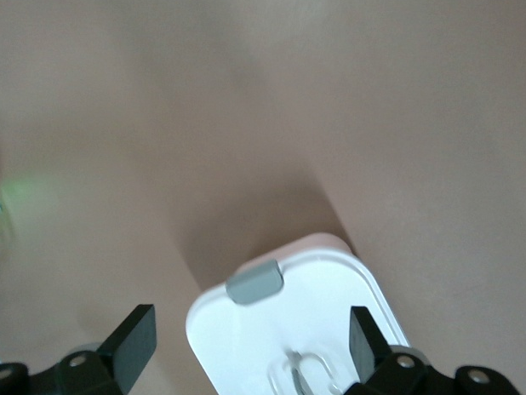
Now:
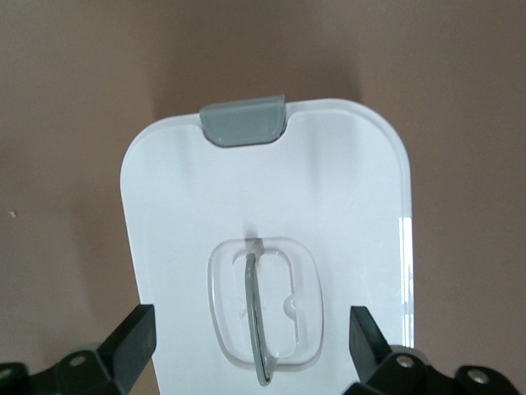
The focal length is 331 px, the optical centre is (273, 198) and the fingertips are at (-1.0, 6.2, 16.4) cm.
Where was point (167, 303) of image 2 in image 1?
out of view
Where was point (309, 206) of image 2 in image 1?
[319, 322]
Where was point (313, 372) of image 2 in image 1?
out of view
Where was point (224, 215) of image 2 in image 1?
[266, 344]
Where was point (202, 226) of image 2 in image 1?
[254, 355]
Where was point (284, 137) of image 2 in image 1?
[285, 287]
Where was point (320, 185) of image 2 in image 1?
[320, 309]
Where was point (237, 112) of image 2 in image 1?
[249, 283]
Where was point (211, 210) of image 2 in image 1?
[256, 344]
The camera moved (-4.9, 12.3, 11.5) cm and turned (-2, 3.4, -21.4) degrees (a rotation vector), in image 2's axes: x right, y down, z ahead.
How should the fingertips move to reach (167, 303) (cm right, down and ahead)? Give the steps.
Match in image 1: out of view, so can't triangulate
Estimated depth ≈ 29.6 cm
Right of the camera = (x − centre x) × depth ÷ focal length = (167 − 273) × 29.6 ÷ 331 = -9.5 cm
Down from the camera = (y − centre y) × depth ÷ focal length = (303 − 198) × 29.6 ÷ 331 = 9.4 cm
Offset = (right, down, depth) − fingertips = (-9.5, 9.4, 29.6) − (-1.0, 6.2, 16.4) = (-8.5, 3.2, 13.2) cm
Between the fingers? no
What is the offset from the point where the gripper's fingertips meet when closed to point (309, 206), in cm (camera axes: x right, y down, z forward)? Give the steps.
Match in image 1: (319, 322)
Lens distortion: small
Without the rotation = (319, 322) rotated by (2, -3.4, 21.4) degrees = (254, 313)
Shift in y = 313 − 206 = 107 px
Pixels from centre = 313 − 198 = 115 px
Depth = (focal length × move down − pixels from centre × move ahead) ÷ shift = (331 × 12.3 − 115 × 11.5) ÷ 107 = (4071.3 − 1322.5) ÷ 107 = 2748.8 ÷ 107 = 25.7 cm
Right of the camera = (x − centre x) × depth ÷ focal length = (309 − 273) × 25.7 ÷ 331 = 2.8 cm
Down from the camera = (y − centre y) × depth ÷ focal length = (206 − 198) × 25.7 ÷ 331 = 0.6 cm
Offset = (right, down, depth) − fingertips = (2.8, 0.6, 25.7) − (-1.0, 6.2, 16.4) = (3.8, -5.6, 9.3) cm
Between the fingers? no
